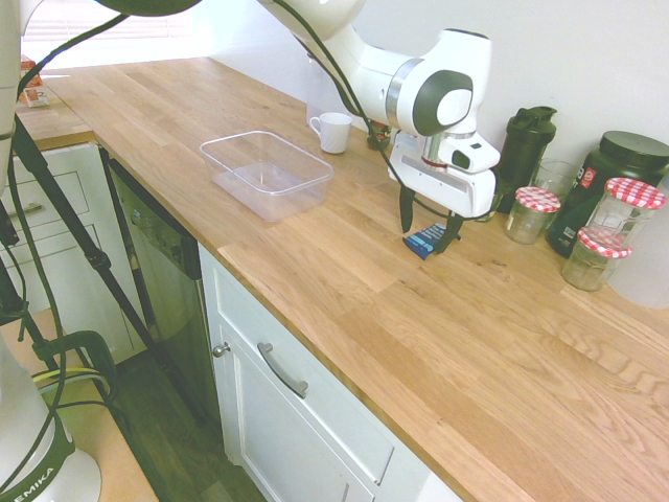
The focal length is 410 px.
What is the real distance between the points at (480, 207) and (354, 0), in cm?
36.5
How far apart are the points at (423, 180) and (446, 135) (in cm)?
10.1
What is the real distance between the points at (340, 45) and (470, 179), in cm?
26.2
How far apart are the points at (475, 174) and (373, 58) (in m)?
0.22
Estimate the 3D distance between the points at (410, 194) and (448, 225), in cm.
9.5
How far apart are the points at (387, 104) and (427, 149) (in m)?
0.12
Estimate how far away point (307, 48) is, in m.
0.50
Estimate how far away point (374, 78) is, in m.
0.54
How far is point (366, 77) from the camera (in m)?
0.55
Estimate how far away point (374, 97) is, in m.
0.55
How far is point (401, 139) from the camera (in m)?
0.71
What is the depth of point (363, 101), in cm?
56.7
